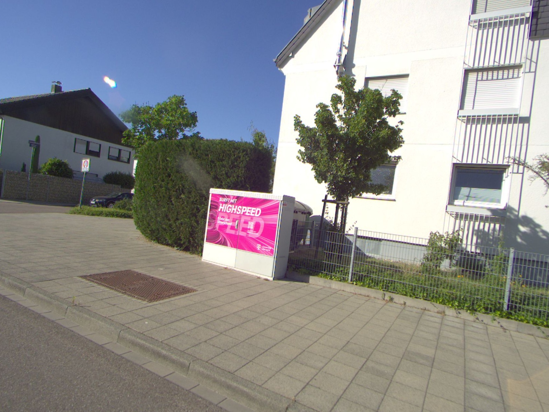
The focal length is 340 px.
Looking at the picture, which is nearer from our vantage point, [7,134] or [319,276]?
[319,276]

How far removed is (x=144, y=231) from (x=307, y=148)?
4902 mm

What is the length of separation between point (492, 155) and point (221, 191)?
8018 millimetres

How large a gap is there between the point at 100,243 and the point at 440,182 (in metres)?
9.96

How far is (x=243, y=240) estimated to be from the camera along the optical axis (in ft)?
23.6

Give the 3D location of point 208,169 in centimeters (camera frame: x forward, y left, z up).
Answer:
(801, 155, 82)

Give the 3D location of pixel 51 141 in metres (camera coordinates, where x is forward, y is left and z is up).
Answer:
(28.42, 18.72, 5.18)

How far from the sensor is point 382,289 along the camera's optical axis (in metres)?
6.29

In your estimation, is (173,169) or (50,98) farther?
(50,98)

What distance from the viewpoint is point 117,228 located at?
1235 centimetres

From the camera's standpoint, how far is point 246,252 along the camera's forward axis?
712cm

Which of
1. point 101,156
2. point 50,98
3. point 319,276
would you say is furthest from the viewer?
point 101,156

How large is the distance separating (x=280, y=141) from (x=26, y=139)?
24.1 m

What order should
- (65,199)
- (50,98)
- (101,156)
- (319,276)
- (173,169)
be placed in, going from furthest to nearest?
(101,156), (50,98), (65,199), (173,169), (319,276)

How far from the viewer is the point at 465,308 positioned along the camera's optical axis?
5.49 m

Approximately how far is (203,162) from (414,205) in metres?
6.90

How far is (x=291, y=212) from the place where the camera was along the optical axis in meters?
7.00

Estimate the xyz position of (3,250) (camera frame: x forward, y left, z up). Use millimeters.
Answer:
(6652, 5377, -856)

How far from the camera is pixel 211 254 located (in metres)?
7.63

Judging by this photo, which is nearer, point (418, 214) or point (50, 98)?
point (418, 214)

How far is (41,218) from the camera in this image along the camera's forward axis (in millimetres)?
13489

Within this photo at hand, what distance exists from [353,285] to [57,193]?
25103 mm

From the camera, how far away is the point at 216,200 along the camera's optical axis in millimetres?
7677
